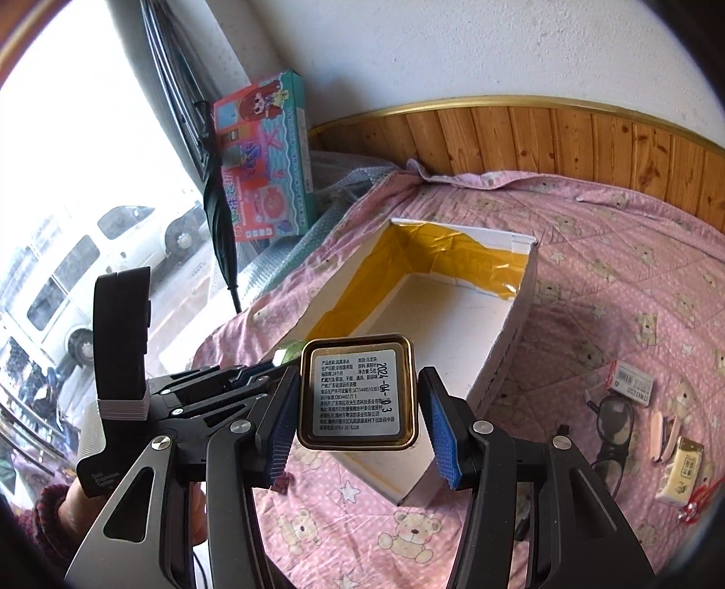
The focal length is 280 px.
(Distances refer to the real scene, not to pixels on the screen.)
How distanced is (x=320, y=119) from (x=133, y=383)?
94.9 centimetres

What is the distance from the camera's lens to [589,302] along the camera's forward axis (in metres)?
0.30

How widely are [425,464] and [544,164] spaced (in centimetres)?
61.3

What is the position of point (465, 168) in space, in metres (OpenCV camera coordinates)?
(0.269, -0.333, 0.614)

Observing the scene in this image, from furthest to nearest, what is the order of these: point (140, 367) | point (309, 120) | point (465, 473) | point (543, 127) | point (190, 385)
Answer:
point (309, 120), point (543, 127), point (190, 385), point (140, 367), point (465, 473)

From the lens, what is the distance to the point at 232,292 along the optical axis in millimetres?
631

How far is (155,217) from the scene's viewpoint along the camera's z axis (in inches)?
135.99

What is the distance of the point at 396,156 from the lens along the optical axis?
72.7 centimetres

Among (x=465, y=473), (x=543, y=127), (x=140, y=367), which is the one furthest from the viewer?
(x=543, y=127)

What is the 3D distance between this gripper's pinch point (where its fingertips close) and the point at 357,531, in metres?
0.24

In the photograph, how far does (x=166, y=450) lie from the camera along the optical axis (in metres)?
0.06

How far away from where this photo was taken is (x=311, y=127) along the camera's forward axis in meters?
0.83

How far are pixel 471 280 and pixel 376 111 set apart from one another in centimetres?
56.0

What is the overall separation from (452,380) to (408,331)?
4.20 inches

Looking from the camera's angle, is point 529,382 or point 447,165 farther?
point 447,165

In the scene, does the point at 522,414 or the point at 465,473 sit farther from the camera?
the point at 522,414

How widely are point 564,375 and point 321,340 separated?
0.32m

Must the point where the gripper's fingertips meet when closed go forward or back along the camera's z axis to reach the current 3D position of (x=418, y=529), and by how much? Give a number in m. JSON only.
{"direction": "forward", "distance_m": 0.087}

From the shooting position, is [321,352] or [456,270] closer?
[321,352]

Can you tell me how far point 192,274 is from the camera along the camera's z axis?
3489mm

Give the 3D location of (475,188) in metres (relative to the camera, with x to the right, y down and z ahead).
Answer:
(0.275, -0.266, 0.585)

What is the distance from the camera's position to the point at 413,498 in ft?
0.55

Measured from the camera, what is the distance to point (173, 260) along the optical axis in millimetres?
3650

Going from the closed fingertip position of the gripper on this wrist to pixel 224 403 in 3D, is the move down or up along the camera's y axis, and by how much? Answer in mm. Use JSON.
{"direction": "down", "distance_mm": 20}

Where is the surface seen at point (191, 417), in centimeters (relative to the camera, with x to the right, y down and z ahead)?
(-9.0, 6.3, 12.0)

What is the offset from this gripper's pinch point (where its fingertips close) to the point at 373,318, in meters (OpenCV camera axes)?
(0.021, -0.007, 0.314)

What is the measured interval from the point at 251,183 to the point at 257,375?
2.335ft
